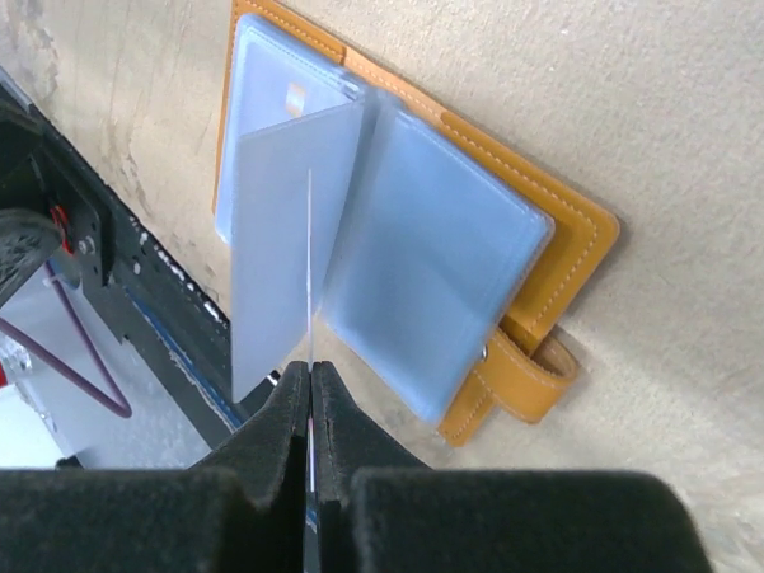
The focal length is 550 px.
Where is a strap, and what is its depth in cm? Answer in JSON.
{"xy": [521, 381], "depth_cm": 15.9}
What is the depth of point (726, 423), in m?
0.134
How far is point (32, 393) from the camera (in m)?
0.820
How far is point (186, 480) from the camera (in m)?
0.034
